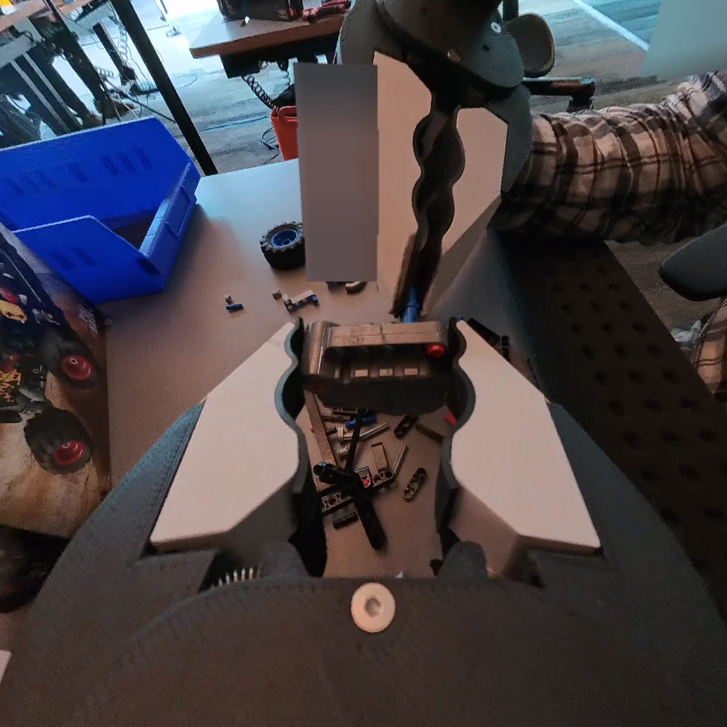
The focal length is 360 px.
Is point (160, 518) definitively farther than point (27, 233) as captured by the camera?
No

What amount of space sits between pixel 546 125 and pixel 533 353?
17.5cm

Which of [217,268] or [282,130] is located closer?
[217,268]

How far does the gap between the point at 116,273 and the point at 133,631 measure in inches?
16.29

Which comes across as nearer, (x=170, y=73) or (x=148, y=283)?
(x=148, y=283)

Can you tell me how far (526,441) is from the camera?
0.259ft

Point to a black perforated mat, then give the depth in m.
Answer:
[641,395], 0.224 m

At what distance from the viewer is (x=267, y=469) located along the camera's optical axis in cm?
7.4

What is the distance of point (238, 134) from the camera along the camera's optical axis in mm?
2381

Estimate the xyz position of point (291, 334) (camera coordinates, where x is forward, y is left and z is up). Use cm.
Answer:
(12.0, 2.4, 1.0)

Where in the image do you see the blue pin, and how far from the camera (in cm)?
(410, 310), 11.8 cm

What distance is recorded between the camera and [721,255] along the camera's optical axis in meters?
0.389

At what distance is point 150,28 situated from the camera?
3.724 meters

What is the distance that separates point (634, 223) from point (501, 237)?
11.2 centimetres

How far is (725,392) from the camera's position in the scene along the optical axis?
25.7cm

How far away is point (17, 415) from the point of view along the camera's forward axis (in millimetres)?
231

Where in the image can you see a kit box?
(11, 372)

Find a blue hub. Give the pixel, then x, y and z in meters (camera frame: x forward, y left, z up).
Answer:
(283, 243), at (0.393, 0.086, 0.132)

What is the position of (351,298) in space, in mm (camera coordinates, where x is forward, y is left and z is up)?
(351, 11, 64)

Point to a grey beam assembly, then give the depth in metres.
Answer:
(379, 360), 0.116 metres

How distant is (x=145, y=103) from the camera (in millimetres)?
2723

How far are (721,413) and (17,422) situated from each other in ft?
1.417

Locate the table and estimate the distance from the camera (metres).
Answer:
(181, 349), 0.353 metres
